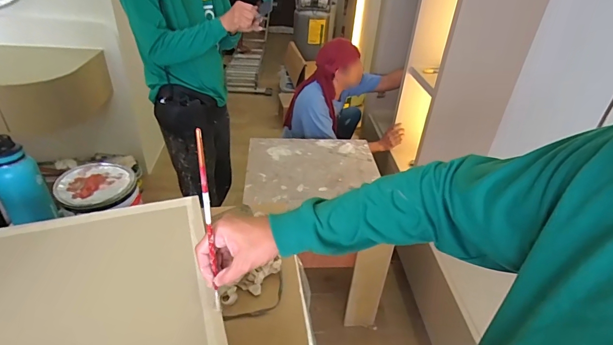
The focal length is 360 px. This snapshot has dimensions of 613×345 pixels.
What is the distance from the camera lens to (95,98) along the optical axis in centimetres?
210.4

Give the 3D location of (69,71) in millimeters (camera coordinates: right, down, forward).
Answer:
(-1274, -544, 1945)

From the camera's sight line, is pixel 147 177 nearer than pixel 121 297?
No

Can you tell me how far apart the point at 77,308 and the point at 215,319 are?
0.23 m

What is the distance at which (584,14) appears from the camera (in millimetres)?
1150

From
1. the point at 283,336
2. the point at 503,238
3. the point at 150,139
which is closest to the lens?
the point at 503,238

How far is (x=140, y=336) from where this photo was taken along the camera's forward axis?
58.9 centimetres

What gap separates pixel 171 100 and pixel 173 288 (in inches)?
33.86

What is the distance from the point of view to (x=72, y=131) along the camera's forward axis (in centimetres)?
216.1

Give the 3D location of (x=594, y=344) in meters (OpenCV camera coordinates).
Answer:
(0.183, 0.110, 0.230)

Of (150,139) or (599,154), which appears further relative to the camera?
(150,139)

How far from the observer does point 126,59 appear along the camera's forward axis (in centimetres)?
201.5

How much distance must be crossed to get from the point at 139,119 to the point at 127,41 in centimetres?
51.9

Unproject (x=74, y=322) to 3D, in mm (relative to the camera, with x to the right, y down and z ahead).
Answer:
(-355, 230, 555)

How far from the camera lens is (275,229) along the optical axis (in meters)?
0.48

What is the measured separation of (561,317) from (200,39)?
1.23 metres

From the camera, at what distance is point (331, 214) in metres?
0.48

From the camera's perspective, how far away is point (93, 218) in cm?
67.1

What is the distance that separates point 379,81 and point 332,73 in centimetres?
39.7

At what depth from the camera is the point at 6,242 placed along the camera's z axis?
61.7cm

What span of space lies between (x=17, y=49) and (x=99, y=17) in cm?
43.2

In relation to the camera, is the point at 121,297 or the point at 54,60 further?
the point at 54,60

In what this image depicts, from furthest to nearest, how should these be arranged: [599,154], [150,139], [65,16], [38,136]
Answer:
[150,139]
[38,136]
[65,16]
[599,154]
